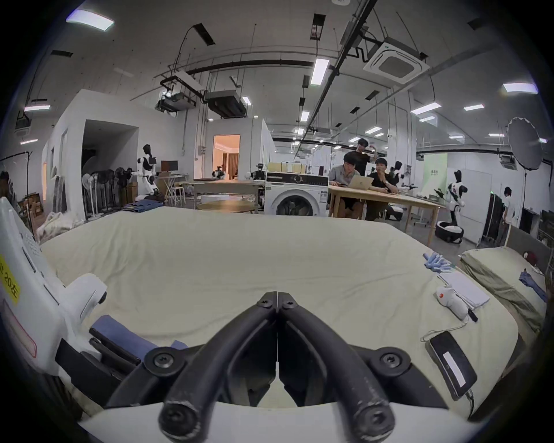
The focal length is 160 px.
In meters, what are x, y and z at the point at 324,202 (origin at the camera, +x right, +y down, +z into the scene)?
(0.442, -0.174, 1.481)

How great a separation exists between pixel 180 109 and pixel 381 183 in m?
6.774

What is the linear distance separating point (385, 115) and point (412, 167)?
2.596 m

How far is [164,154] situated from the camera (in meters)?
4.491

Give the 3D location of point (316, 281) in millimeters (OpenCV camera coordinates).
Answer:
(98, 150, 385)

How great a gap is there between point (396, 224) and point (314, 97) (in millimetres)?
6951

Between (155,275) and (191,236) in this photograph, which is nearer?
(155,275)

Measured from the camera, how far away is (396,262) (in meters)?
0.475

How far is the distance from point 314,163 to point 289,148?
4.837ft

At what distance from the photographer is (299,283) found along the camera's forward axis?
37.4 cm

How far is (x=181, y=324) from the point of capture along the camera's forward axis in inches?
8.67

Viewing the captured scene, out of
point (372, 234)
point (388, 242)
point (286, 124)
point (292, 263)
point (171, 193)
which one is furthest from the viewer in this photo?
point (286, 124)

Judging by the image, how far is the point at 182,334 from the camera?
0.663 ft

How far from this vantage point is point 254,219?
914 millimetres

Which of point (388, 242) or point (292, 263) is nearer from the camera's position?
point (292, 263)

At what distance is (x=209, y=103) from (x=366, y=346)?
20.503 ft

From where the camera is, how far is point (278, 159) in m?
7.585

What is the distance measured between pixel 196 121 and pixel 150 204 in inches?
226.01

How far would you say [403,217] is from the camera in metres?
3.681

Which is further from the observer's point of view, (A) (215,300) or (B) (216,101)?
(B) (216,101)

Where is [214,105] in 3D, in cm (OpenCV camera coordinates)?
(-209.5, -389.8, 435.5)

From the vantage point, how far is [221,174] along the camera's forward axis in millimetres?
3543

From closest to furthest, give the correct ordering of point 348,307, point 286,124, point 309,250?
point 348,307, point 309,250, point 286,124
